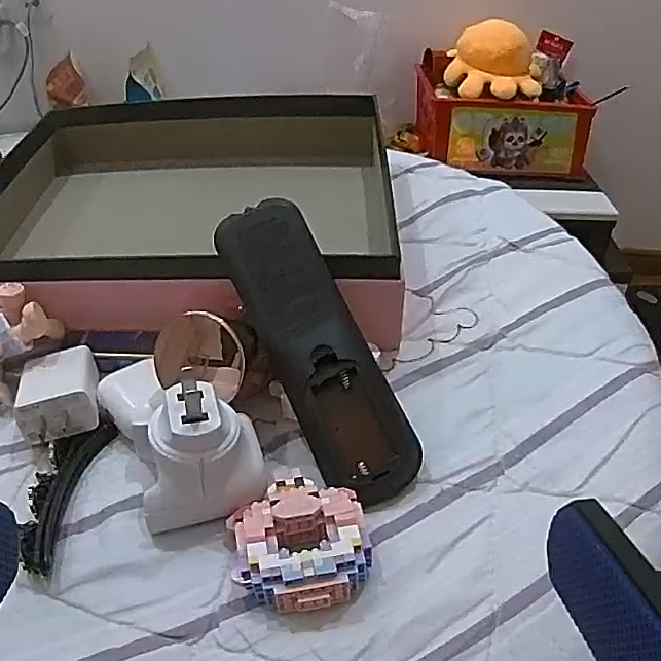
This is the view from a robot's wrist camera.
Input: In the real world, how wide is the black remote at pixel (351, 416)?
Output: 4.3 cm
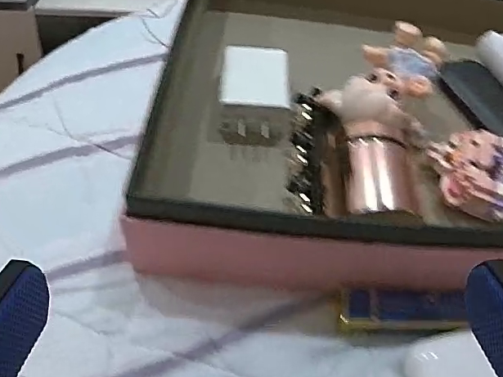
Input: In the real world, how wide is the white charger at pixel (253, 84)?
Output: 4.0 cm
